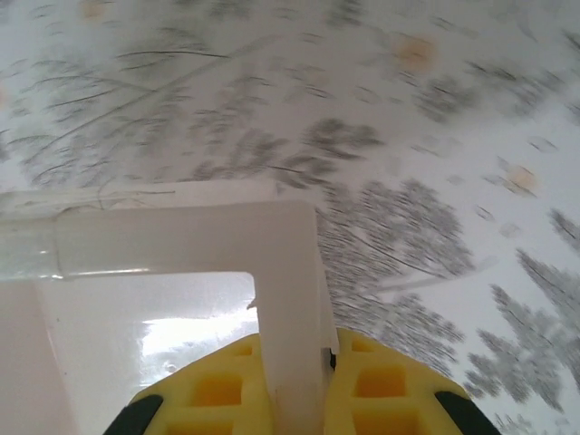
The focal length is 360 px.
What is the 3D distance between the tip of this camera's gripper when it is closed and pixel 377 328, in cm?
8.2

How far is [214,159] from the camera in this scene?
16.8cm

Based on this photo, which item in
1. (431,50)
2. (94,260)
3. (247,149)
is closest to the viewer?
(94,260)

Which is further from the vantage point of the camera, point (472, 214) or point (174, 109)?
point (174, 109)

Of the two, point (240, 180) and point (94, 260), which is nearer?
point (94, 260)

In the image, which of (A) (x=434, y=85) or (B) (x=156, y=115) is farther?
(B) (x=156, y=115)

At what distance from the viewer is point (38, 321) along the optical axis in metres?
0.132

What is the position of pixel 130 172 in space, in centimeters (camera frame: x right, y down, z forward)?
(-8.3, -2.3, 18.0)

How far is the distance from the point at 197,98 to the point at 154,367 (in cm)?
11.9

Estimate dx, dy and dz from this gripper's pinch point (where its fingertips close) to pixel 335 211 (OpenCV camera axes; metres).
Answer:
(0.018, -0.038, 0.066)

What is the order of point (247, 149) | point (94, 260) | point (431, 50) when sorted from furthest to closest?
point (247, 149) → point (431, 50) → point (94, 260)

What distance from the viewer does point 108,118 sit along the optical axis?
0.582ft

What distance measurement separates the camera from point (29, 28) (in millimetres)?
179

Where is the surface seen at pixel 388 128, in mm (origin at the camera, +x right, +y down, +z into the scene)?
(40, -37, 149)

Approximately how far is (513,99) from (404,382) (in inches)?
4.86

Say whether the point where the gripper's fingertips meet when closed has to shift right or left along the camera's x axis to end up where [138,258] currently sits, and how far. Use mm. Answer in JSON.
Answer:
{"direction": "left", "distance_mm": 28}

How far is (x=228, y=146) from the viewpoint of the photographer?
165 millimetres

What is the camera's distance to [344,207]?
0.158 metres

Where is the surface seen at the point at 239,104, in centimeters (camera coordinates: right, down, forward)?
(-2.4, -5.1, 16.1)

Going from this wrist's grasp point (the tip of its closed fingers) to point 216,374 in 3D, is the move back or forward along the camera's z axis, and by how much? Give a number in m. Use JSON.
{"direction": "back", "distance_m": 0.023}

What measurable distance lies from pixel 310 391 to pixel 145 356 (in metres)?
0.101

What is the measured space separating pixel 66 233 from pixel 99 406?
121 mm

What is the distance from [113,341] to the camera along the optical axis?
0.452ft

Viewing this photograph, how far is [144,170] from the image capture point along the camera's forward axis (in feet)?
0.582

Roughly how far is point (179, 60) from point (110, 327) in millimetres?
121

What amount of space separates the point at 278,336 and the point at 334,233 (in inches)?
3.97

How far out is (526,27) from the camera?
13.2 cm
